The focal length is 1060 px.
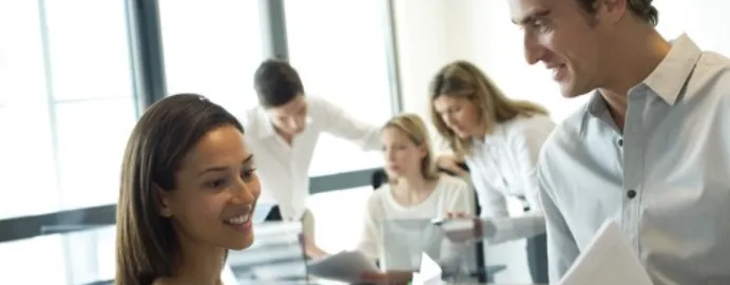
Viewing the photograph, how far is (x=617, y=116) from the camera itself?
153 cm

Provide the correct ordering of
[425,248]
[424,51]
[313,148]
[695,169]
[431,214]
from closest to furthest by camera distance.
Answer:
[695,169], [425,248], [431,214], [313,148], [424,51]

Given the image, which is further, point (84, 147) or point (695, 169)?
point (84, 147)

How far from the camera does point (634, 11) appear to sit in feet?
4.78

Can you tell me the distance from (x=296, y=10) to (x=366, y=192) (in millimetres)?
1078

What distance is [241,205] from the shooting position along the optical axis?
67.1 inches

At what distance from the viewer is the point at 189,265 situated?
5.56 feet

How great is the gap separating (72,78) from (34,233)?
681 millimetres

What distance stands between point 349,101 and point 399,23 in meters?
0.54

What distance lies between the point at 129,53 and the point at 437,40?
2023mm

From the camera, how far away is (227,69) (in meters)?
5.26

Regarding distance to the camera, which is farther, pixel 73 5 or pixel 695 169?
pixel 73 5

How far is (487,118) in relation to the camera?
381 cm

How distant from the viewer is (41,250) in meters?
4.32

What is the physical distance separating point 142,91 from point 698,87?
3671mm

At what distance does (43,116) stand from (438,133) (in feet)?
5.35

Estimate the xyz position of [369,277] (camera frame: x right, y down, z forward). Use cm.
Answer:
(1, 41, 320)

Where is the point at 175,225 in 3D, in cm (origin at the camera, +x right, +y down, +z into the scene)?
(-30, 13, 170)

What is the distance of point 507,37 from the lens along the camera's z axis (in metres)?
5.81

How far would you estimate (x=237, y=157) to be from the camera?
172 centimetres

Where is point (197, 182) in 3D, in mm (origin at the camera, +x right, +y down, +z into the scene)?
(-264, 63, 1681)

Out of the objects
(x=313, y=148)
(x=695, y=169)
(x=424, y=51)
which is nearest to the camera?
(x=695, y=169)

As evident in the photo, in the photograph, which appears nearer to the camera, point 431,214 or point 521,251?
point 521,251
